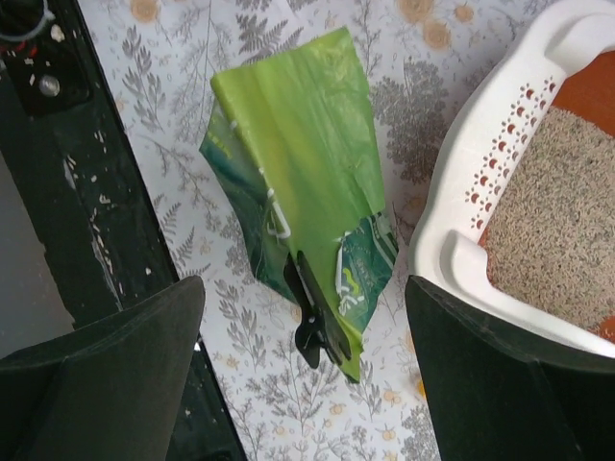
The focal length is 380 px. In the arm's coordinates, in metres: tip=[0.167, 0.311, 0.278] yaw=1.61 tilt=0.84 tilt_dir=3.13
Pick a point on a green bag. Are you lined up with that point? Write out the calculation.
Green bag: at (289, 148)
Where the gripper would land if it went straight down: (298, 263)
Gap right in the image ≈ -0.005 m
Gap up in the image ≈ 0.069 m
Image right, in the arm's axes = (cos(yaw), sin(yaw)) = (cos(1.61), sin(1.61)) = (-0.039, 0.999)
Image up, in the arm's axes = (-sin(yaw), cos(yaw)) = (-0.999, -0.039)
Move = gap right * image right + gap up * image up = -0.005 * (-0.039, 0.999) + 0.069 * (-0.999, -0.039) = (-0.069, -0.008) m
New position = tip + move = (0.167, 0.311) + (-0.069, -0.008) = (0.098, 0.303) m
Length of the move = sqrt((-0.069)^2 + (-0.008)^2) = 0.069 m
Lined up (within 0.02 m)? 0.069 >= 0.02, so no
